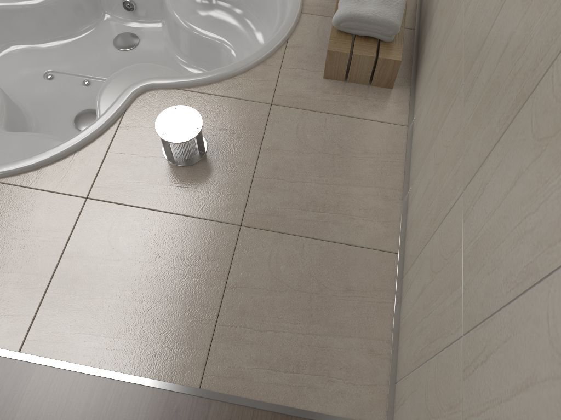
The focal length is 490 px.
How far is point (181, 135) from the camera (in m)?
1.522
